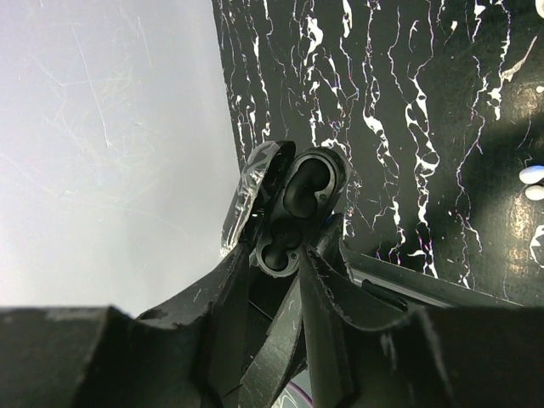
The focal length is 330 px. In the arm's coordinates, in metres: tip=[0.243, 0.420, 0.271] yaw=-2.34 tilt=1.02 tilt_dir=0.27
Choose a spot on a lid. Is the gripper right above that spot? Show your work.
Lid: pixel (253, 191)
Where the gripper would land: (288, 244)
Error right in the picture ~ -0.006 m
Error up in the picture ~ 0.028 m
Picture right, in the arm's axes = (cos(yaw), sin(yaw)) = (cos(-2.34), sin(-2.34)) = (-0.696, -0.718)
Picture up, in the arm's axes = (-sin(yaw), cos(yaw)) = (0.718, -0.696)
Move = error right * picture right + error up * picture up = -0.006 * (-0.696, -0.718) + 0.028 * (0.718, -0.696) = (0.024, -0.015) m
Target = tip + move = (0.243, 0.420) + (0.024, -0.015) = (0.267, 0.405) m
Distance to move = sqrt(0.024**2 + (-0.015)**2) = 0.028 m
Lined up (within 0.02 m)? 0.028 >= 0.02, so no
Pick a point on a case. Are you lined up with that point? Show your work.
Case: pixel (299, 208)
Where the gripper would land: (288, 244)
Error right in the picture ~ 0.002 m
Error up in the picture ~ 0.018 m
Picture right, in the arm's axes = (cos(yaw), sin(yaw)) = (cos(-2.34), sin(-2.34)) = (-0.696, -0.718)
Picture up, in the arm's axes = (-sin(yaw), cos(yaw)) = (0.718, -0.696)
Move = error right * picture right + error up * picture up = 0.002 * (-0.696, -0.718) + 0.018 * (0.718, -0.696) = (0.012, -0.014) m
Target = tip + move = (0.243, 0.420) + (0.012, -0.014) = (0.255, 0.406) m
Distance to move = sqrt(0.012**2 + (-0.014)**2) = 0.018 m
Lined up (within 0.02 m)? 0.018 < 0.02, so yes
